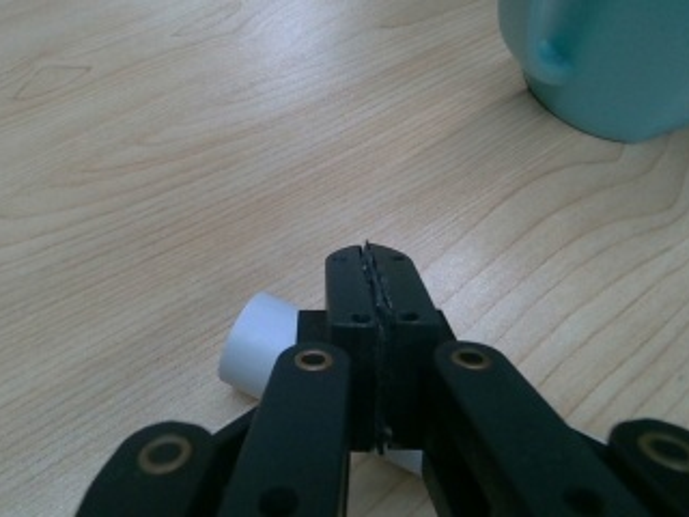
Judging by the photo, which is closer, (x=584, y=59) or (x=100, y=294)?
(x=100, y=294)

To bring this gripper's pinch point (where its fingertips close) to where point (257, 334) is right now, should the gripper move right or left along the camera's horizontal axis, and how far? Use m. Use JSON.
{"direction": "left", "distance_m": 0.022}

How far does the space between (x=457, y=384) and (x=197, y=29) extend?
0.20m

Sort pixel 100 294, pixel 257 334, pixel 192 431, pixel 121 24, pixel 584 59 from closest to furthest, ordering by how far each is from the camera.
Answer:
pixel 192 431
pixel 257 334
pixel 100 294
pixel 584 59
pixel 121 24

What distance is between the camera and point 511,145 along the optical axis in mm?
179

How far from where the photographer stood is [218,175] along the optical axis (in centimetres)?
16.2

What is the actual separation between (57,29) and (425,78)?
0.523ft

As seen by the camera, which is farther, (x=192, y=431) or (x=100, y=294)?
(x=100, y=294)

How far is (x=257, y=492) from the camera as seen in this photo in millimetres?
49

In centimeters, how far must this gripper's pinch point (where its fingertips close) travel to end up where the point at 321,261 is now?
3.8

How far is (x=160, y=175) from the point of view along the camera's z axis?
0.16m

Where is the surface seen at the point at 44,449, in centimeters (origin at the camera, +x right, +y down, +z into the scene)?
(-7.8, 4.9, 11.5)

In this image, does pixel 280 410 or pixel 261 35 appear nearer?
pixel 280 410

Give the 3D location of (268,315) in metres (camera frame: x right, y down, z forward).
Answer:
(-0.018, 0.013, 0.109)

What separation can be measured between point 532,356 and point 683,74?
0.10 metres

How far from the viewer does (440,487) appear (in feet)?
0.24

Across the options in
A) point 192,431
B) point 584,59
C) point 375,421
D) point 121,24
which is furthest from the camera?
point 121,24

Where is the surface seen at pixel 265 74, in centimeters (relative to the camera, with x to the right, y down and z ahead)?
(-3.2, -7.5, 18.8)

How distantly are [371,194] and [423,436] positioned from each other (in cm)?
9.7

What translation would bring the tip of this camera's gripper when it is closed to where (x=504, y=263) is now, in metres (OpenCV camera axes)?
(0.048, 0.000, 0.041)

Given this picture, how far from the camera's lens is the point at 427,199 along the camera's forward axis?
0.537 feet

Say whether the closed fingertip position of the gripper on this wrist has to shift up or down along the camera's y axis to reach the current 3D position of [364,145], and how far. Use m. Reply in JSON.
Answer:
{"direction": "up", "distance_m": 0.044}

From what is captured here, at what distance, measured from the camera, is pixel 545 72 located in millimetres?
168

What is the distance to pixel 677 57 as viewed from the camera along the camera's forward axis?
0.488 ft

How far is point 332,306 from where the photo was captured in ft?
0.27

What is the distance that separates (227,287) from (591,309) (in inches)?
4.40

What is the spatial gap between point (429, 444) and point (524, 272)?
0.294ft
